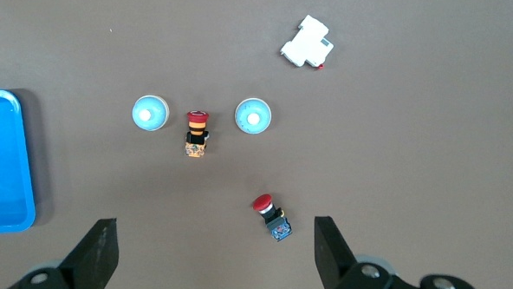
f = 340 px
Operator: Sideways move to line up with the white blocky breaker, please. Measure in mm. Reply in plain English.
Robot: 131 millimetres to the right, approximately.
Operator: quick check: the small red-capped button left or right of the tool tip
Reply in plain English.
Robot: That's left.
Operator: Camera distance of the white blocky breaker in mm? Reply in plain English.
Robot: 554 millimetres, roughly.
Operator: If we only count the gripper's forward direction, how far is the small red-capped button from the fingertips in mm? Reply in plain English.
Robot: Approximately 421 millimetres.
